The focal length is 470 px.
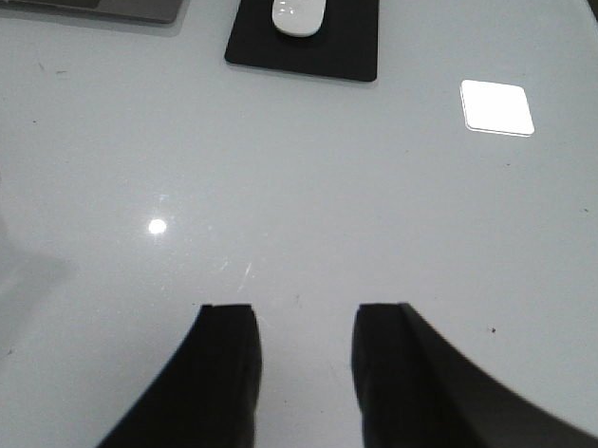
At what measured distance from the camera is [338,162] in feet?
1.417

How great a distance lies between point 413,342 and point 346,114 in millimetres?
393

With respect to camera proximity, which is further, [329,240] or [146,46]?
[146,46]

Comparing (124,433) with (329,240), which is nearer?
(124,433)

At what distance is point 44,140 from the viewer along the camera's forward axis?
41.6 centimetres

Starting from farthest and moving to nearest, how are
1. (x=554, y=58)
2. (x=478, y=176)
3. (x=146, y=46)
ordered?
1. (x=554, y=58)
2. (x=146, y=46)
3. (x=478, y=176)

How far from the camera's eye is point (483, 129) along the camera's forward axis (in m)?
0.471

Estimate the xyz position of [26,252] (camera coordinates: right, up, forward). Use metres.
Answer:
(-0.208, -0.022, 0.358)

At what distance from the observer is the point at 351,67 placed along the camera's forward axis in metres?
0.501

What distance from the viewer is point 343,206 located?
1.333 ft

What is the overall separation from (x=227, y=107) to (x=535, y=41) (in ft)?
1.247

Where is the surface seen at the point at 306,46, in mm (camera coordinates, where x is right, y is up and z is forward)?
(8, 196, 514)

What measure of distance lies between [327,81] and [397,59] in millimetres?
90

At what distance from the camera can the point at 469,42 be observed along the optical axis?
54.6 cm

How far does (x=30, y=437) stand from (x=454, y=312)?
0.986 feet

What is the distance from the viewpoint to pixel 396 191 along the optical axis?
1.378ft

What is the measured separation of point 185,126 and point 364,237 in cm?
19.8

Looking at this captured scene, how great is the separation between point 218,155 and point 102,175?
0.101 meters

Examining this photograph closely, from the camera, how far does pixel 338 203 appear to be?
0.407 m

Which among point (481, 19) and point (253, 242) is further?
point (481, 19)

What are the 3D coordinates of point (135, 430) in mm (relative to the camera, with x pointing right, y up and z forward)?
(-25, -31, 72)

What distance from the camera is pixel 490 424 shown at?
2.75 inches

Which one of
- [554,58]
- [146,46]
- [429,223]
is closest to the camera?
[429,223]
